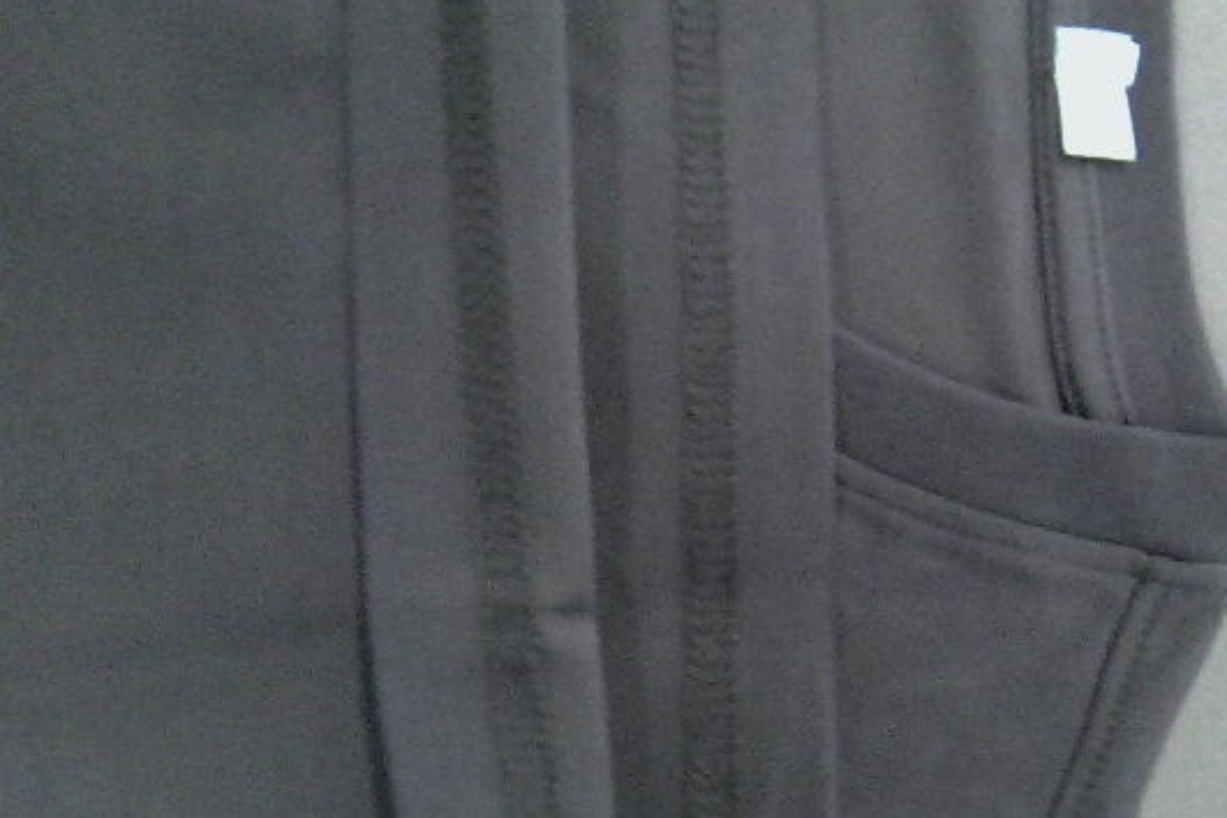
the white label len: 2.0 centimetres
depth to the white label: 16.4 centimetres
